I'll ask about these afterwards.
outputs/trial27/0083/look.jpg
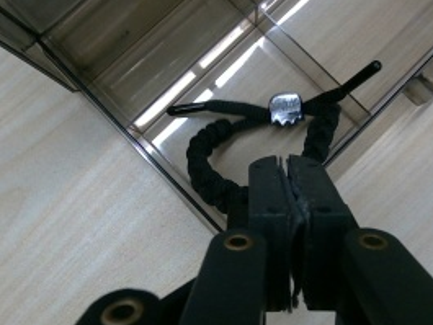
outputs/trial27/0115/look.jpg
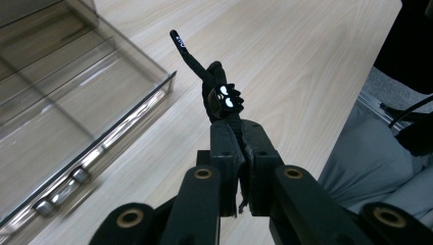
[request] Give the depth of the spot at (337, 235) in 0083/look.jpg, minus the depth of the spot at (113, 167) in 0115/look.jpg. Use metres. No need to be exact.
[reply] -0.09 m
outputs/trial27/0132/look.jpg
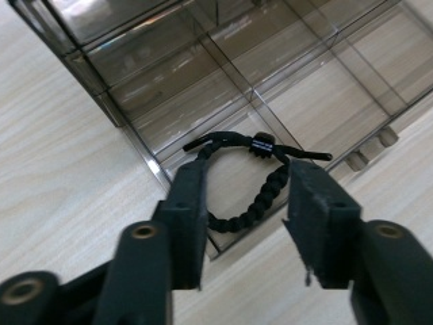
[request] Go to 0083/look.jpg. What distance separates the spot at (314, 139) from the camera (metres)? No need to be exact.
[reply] 0.15 m
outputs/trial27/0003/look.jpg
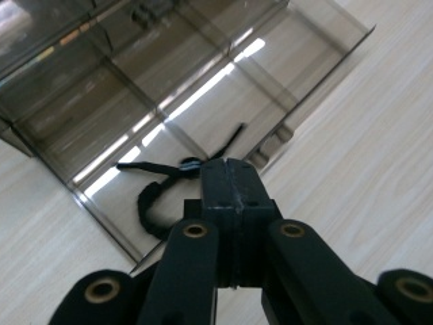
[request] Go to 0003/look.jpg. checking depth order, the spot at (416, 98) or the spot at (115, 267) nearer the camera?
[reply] the spot at (115, 267)
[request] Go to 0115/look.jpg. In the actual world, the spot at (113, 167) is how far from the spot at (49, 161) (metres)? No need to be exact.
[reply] 0.04 m
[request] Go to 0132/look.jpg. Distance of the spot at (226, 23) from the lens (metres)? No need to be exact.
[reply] 0.22 m
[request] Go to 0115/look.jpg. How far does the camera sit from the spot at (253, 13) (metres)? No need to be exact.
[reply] 0.29 m
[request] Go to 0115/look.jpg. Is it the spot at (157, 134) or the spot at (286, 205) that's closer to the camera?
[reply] the spot at (286, 205)
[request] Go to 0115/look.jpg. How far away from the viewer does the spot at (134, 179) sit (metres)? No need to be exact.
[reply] 0.17 m
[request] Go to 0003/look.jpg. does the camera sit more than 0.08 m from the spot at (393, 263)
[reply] yes
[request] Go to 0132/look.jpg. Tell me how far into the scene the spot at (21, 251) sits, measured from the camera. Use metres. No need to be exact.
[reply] 0.17 m
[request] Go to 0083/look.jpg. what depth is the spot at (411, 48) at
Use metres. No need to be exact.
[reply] 0.15 m
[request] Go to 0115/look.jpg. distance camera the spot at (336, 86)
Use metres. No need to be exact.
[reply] 0.27 m
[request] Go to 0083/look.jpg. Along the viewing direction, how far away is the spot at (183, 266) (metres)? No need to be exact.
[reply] 0.16 m
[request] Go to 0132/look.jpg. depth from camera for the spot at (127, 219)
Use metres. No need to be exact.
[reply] 0.18 m
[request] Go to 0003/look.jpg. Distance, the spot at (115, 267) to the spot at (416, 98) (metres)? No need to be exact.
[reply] 0.25 m
